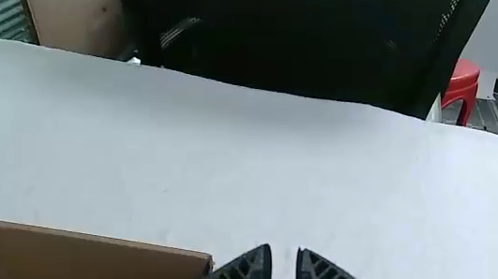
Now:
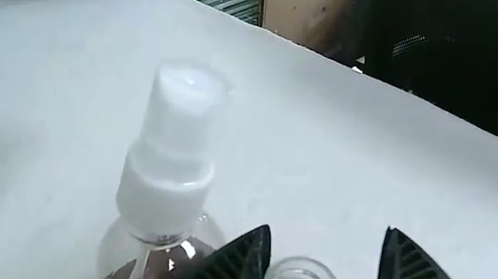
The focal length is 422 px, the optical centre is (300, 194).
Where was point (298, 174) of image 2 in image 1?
[73, 160]
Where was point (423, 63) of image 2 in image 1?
[185, 43]
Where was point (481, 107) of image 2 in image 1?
[243, 70]
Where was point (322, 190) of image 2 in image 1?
[96, 167]
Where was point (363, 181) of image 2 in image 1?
[133, 150]
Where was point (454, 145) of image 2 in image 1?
[208, 105]
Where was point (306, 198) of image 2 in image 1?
[82, 176]
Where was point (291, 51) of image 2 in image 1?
[50, 58]
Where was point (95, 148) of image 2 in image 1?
out of view
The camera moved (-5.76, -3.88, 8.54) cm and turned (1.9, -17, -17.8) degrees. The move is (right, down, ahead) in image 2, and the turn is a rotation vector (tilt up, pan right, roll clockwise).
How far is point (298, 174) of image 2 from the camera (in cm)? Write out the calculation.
Same point in image 1: (73, 160)
Lens distortion: small
With the camera's turn undone = (73, 160) rotated by (-1.9, 17, 17.8) degrees = (231, 134)
Shift in x = 231 − 298 = -67 px
Pixels from centre = 231 − 300 = -69 px
Depth = (focal length × move right − pixels from centre × move ahead) / shift = (422 × (-5.76) − (-69) × 8.54) / (-67) = (-2430.72 − (-589.26)) / (-67) = -1841.46 / (-67) = 27.5 cm
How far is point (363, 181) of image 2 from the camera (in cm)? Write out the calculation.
Same point in image 1: (133, 150)
Lens distortion: small
With the camera's turn undone = (133, 150) rotated by (-1.9, 17, 17.8) degrees = (282, 139)
Shift in x = 282 − 363 = -81 px
Pixels from centre = 282 − 300 = -18 px
Depth = (focal length × move right − pixels from centre × move ahead) / shift = (422 × (-5.76) − (-18) × 8.54) / (-81) = (-2430.72 − (-153.72)) / (-81) = -2277 / (-81) = 28.1 cm
